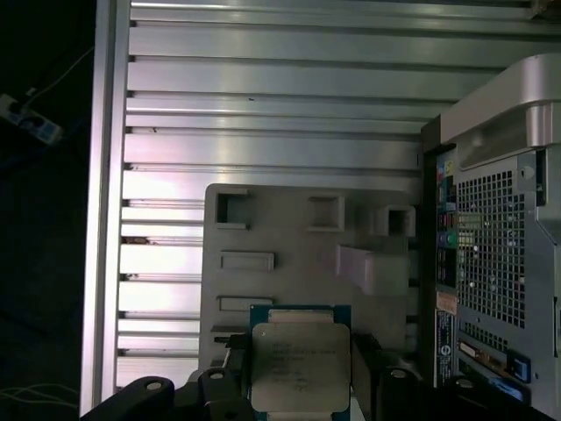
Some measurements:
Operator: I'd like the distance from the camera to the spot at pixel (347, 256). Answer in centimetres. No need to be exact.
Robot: 32 cm
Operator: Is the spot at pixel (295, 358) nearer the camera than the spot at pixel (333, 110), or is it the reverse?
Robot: The spot at pixel (295, 358)
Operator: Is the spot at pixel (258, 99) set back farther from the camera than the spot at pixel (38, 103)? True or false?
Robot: False
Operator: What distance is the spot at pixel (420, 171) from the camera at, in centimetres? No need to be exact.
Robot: 38 cm
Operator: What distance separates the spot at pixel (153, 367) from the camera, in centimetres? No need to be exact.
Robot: 37 cm
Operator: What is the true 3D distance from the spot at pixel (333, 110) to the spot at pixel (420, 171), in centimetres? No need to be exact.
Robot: 12 cm
